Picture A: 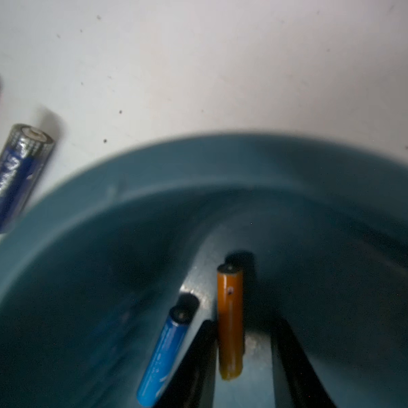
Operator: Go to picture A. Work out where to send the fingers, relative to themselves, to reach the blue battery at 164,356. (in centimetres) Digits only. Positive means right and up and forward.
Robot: [-3.1, -0.6, -0.5]
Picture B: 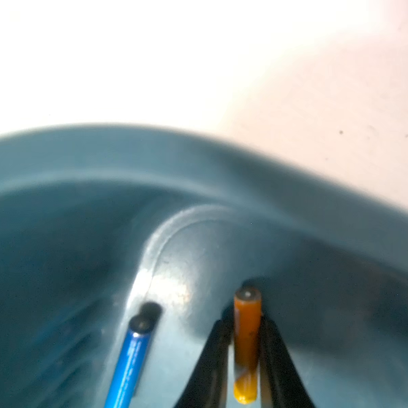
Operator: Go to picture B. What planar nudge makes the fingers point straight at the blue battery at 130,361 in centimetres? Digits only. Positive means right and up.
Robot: [-4.3, -0.5]
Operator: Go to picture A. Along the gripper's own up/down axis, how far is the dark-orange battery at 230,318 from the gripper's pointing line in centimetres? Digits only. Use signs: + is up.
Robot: 1.4
